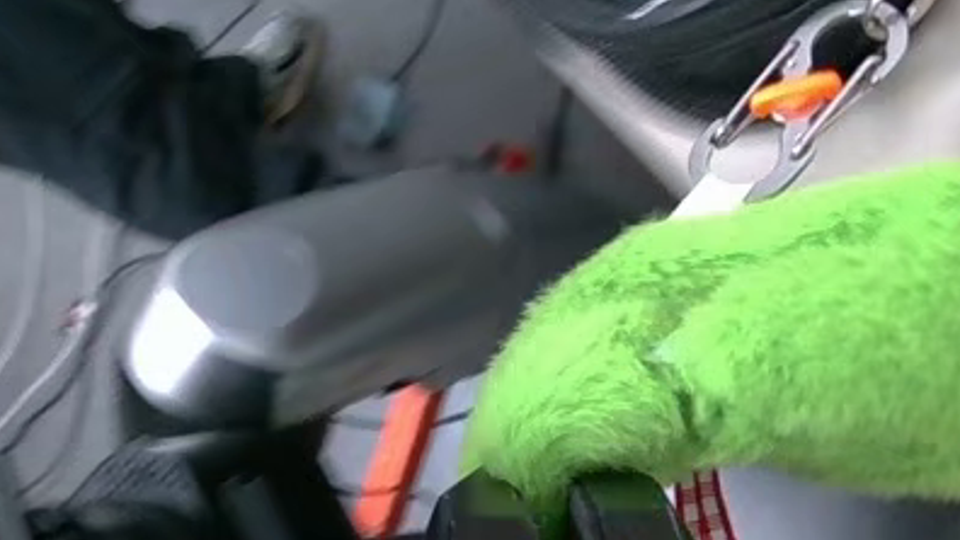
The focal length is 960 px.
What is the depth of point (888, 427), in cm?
8.2
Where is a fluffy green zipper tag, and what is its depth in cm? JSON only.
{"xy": [823, 332], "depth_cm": 8.0}
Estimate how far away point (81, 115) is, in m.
0.82
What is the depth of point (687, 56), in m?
0.16
